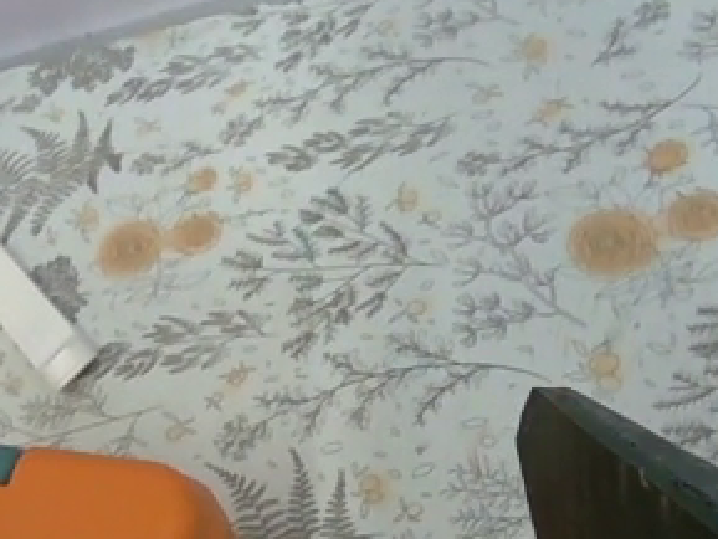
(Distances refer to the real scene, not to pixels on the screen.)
The distance separating the spot at <341, 237> and the spot at <706, 259> is roughly 17.8 cm.
From the lens, the spot at <237, 458> is about 51.3 cm away.
The real-world distance between the spot at <160, 284> and the spot at <237, 458> is approximately 12.1 cm.
In the real scene, the spot at <281, 11> and the spot at <552, 68> are separated by 18.3 cm, point to point.
Checking the spot at <706, 259> against the spot at <552, 68>, the farther from the camera turns out to be the spot at <552, 68>.
The spot at <160, 284> appears at a camera distance of 58.5 cm.
The distance from the camera to the spot at <281, 11> comes out to 68.4 cm.
